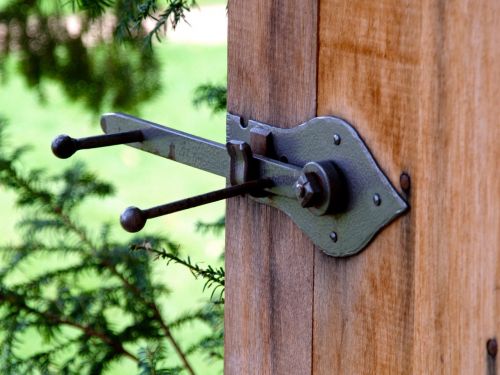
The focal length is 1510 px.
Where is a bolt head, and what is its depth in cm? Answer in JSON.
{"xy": [307, 189], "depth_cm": 90.8}
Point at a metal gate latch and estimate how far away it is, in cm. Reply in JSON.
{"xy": [271, 173], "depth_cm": 94.7}
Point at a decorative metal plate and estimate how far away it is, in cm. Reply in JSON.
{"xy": [355, 172], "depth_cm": 89.6}
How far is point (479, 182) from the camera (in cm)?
82.6
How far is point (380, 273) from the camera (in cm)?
89.1
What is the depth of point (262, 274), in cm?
99.8
